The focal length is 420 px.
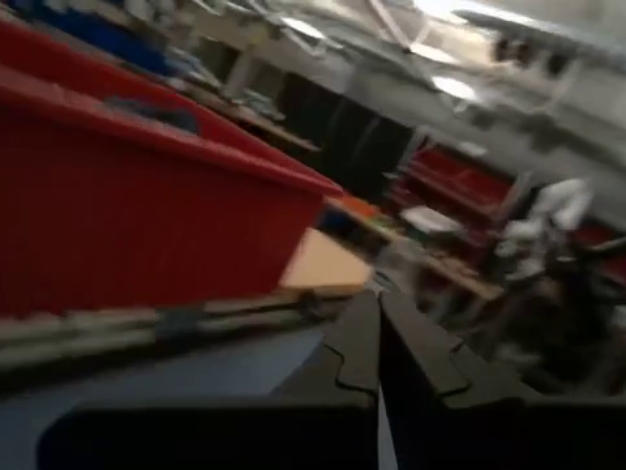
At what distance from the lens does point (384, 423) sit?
55.6cm

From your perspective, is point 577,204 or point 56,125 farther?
point 577,204

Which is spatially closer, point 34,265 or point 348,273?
point 34,265

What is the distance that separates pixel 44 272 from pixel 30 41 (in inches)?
15.66

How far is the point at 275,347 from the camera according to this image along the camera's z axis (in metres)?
0.611

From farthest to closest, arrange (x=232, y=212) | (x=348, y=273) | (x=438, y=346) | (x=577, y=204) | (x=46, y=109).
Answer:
(x=577, y=204)
(x=348, y=273)
(x=232, y=212)
(x=46, y=109)
(x=438, y=346)

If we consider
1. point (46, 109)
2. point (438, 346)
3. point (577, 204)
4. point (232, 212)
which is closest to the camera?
point (438, 346)

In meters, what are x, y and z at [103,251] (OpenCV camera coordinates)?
(-0.191, 0.015, 0.401)

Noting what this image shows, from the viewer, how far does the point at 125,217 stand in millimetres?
401

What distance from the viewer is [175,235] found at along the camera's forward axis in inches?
18.19

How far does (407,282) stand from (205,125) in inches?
16.96

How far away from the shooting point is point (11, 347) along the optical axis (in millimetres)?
390

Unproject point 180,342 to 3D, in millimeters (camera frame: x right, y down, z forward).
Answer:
(-157, 129, 517)

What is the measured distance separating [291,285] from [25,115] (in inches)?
21.38

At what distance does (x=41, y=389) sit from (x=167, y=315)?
0.540ft

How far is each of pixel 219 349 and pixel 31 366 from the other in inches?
8.05

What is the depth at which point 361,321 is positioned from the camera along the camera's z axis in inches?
3.33

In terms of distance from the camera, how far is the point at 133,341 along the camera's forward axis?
477 mm

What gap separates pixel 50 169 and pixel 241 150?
16.60 inches

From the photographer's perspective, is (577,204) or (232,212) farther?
(577,204)

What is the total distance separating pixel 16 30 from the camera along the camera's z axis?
57.9 centimetres

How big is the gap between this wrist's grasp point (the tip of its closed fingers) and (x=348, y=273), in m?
0.939

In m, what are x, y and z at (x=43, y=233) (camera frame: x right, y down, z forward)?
(-0.210, -0.001, 0.346)

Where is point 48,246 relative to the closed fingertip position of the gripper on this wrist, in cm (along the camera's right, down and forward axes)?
(-23.0, -1.1, 24.6)

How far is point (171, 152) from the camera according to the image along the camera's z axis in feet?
1.309

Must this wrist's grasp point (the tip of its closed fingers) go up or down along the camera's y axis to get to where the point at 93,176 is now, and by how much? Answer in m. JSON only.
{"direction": "up", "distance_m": 0.067}

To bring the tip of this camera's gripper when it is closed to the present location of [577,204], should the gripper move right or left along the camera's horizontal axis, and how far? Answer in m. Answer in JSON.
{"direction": "right", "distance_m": 1.626}
